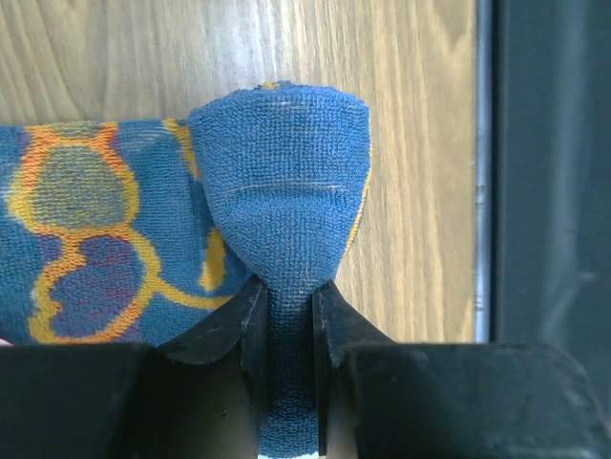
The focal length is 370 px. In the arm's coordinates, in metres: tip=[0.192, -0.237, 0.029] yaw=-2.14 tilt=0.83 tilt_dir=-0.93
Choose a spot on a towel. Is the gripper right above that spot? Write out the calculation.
Towel: at (136, 224)
Spot straight below the gripper: (277, 264)
Error right in the picture ~ -0.057 m
Error up in the picture ~ 0.023 m
Picture right, in the arm's axes = (cos(yaw), sin(yaw)) = (cos(-2.14), sin(-2.14)) = (-0.539, -0.842)
Picture up, in the arm's axes = (-sin(yaw), cos(yaw)) = (0.842, -0.539)
Move = error right * picture right + error up * picture up = -0.057 * (-0.539, -0.842) + 0.023 * (0.842, -0.539) = (0.050, 0.036) m
Target = tip + move = (0.192, -0.237) + (0.050, 0.036) = (0.242, -0.201) m
Length of the move = sqrt(0.050**2 + 0.036**2) = 0.062 m
Lined up (within 0.02 m)? 0.062 >= 0.02, so no
